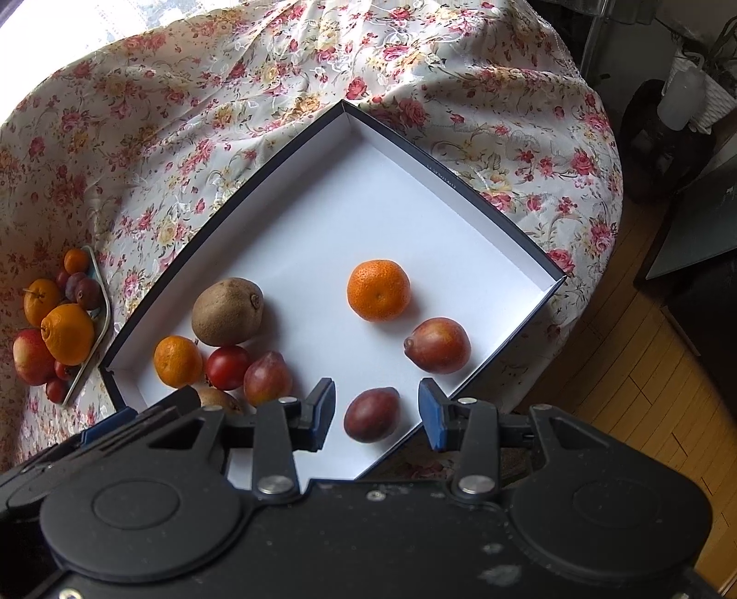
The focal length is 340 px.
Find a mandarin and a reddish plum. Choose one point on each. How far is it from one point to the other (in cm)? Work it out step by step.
Mandarin: at (379, 289), depth ≈ 21.5 cm
Reddish plum: at (438, 344), depth ≈ 20.3 cm
Offset in the image plane ≈ 4.9 cm
Depth offset = 21.5 − 20.3 = 1.2 cm
Total distance = √(offset in the image plane² + depth offset²) = √(4.9² + 1.2²) = 5.0 cm
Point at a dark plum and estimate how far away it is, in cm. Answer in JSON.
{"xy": [372, 415], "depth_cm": 19.4}
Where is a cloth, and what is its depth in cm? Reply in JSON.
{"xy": [277, 69], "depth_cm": 31.8}
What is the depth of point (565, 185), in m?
0.25
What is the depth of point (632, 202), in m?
0.63
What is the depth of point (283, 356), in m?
0.25
